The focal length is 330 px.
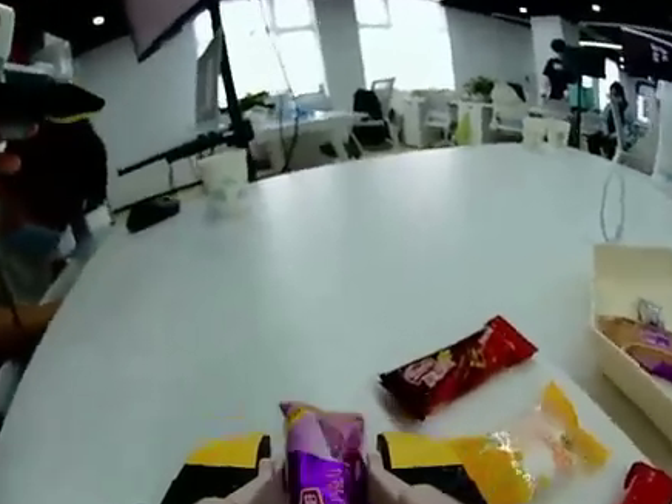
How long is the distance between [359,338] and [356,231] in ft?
0.525

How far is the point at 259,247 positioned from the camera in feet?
1.096

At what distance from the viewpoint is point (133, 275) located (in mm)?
318

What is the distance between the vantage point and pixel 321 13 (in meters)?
3.905

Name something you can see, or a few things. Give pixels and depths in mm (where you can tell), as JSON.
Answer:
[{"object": "yellow-wrapped snack", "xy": [527, 452], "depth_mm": 95}, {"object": "dark red snack bar", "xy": [458, 366], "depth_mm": 151}, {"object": "white table", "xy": [335, 272], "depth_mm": 273}, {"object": "cream container", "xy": [629, 276]}, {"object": "purple snack packet", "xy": [324, 503], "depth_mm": 84}]

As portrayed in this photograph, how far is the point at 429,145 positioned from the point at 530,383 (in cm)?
467.2

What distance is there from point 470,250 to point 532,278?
6.5cm

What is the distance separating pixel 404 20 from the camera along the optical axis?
424.3 cm

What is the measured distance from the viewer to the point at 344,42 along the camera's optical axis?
4.196 metres

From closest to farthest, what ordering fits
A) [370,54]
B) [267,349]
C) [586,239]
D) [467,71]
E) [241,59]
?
[267,349] < [586,239] < [241,59] < [370,54] < [467,71]

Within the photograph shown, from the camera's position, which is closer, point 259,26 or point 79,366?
point 79,366

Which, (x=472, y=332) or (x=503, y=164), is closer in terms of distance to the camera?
(x=472, y=332)

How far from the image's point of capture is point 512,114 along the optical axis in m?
2.749

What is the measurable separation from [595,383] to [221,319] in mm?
258

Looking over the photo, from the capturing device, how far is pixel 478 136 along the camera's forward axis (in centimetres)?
334.3

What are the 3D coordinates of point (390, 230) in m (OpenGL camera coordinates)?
(0.056, 0.023, -0.333)

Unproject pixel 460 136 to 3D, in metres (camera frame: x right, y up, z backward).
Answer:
(1.533, 1.458, -3.668)

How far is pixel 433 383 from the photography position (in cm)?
14.4
